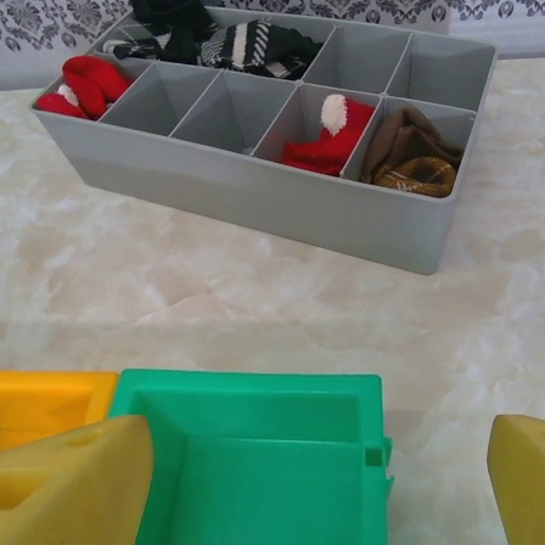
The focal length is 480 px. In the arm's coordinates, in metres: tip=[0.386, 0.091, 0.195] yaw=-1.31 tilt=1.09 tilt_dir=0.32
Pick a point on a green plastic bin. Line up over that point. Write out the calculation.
Green plastic bin: at (270, 459)
Where the gripper would land: (359, 543)
Error right in the picture: about -0.045 m
Error up in the picture: about 0.039 m
Picture right, in the arm's axes = (cos(yaw), sin(yaw)) = (cos(-1.31), sin(-1.31)) = (0.258, -0.966)
Picture up, in the arm's axes = (-sin(yaw), cos(yaw)) = (0.966, 0.258)
Move = error right * picture right + error up * picture up = -0.045 * (0.258, -0.966) + 0.039 * (0.966, 0.258) = (0.026, 0.054) m
Goal = tip + move = (0.386, 0.091) + (0.026, 0.054) = (0.412, 0.145) m
Distance to move = sqrt(0.026^2 + 0.054^2) = 0.060 m
Lined up already (within 0.02 m)? 0.060 >= 0.02, so no
